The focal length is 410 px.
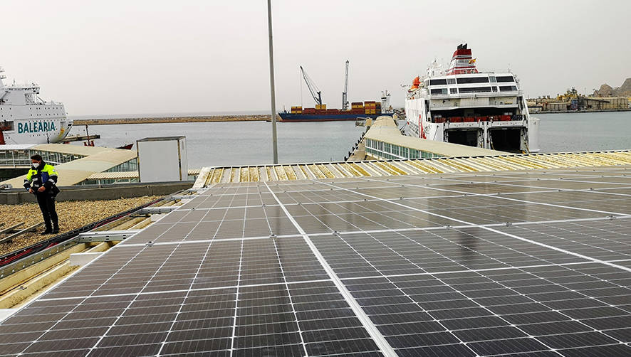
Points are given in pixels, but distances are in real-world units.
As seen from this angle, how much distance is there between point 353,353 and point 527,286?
2247 millimetres

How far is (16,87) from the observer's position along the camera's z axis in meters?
69.4

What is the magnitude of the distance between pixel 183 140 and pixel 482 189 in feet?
51.4

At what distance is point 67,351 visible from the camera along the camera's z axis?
10.3 ft

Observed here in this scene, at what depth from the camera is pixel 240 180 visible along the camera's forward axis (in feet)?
60.3

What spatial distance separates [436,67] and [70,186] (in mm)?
58895

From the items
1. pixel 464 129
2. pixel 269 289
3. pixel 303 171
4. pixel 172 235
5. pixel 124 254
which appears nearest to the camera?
pixel 269 289

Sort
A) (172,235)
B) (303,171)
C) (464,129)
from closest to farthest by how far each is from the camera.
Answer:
(172,235) < (303,171) < (464,129)

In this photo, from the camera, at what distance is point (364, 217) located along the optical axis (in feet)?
26.3

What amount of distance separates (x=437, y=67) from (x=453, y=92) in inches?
642

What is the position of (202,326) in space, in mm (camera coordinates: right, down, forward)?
(-962, 1260, 3508)

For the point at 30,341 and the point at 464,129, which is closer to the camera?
the point at 30,341

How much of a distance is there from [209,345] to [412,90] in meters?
78.4

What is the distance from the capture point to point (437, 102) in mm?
52000

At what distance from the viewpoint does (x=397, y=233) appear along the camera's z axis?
6.59m

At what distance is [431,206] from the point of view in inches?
353

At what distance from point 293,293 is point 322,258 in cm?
119

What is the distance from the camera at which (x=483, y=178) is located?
568 inches

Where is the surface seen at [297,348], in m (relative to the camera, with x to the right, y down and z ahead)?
(-0.14, 1.27, 3.07)

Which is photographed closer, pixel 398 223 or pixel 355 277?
pixel 355 277

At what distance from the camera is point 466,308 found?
12.1 ft

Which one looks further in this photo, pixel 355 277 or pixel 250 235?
pixel 250 235

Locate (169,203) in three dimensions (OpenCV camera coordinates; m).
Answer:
(-4.41, 0.77, 12.47)
